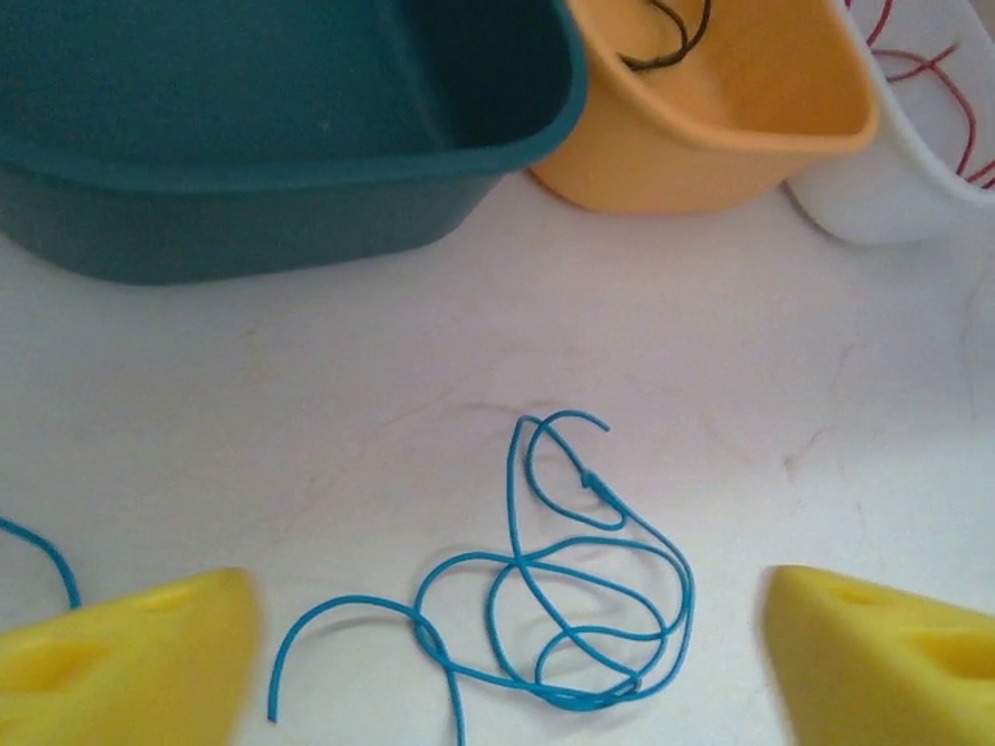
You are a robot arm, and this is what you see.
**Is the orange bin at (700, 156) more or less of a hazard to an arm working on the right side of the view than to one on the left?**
more

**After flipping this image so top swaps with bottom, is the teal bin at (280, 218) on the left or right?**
left

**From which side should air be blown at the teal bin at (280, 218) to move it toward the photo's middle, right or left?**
left

